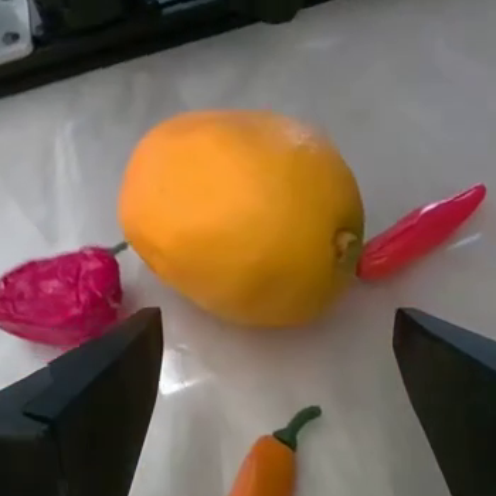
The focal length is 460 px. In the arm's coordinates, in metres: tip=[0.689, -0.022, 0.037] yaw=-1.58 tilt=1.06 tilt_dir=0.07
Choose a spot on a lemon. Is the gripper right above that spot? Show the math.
Lemon: pixel (241, 214)
Where the gripper would land: (291, 384)
Error right in the image ~ -0.007 m
Error up in the image ~ 0.019 m
Image right, in the arm's axes = (cos(yaw), sin(yaw)) = (cos(-1.58), sin(-1.58)) = (-0.009, -1.000)
Image up, in the arm's axes = (-sin(yaw), cos(yaw)) = (1.000, -0.009)
Move = error right * image right + error up * image up = -0.007 * (-0.009, -1.000) + 0.019 * (1.000, -0.009) = (0.019, 0.007) m
New position = tip + move = (0.689, -0.022) + (0.019, 0.007) = (0.708, -0.015) m
Distance to move = sqrt(0.019**2 + 0.007**2) = 0.02025 m
Lined up (within 0.02 m)? 0.02025 >= 0.02, so no
